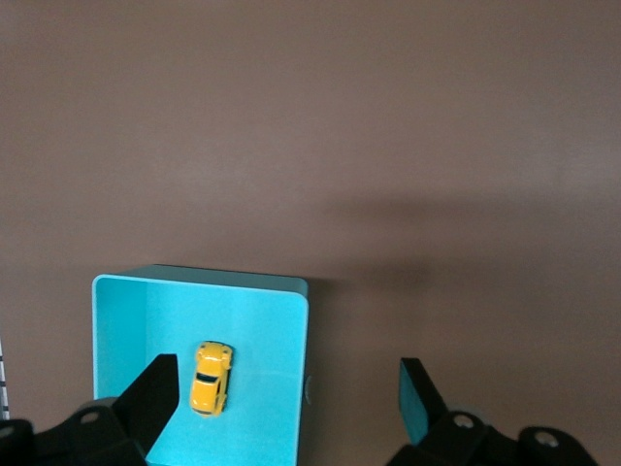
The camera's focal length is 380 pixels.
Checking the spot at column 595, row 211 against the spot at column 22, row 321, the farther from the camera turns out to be the spot at column 22, row 321.
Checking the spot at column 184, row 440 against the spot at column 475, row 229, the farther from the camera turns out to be the spot at column 184, row 440.
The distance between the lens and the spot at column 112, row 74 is 19.2 in.
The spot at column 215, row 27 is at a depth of 18.5 in.
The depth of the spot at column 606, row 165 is 17.9 in.
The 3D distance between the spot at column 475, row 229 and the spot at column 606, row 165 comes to 6.8 in.
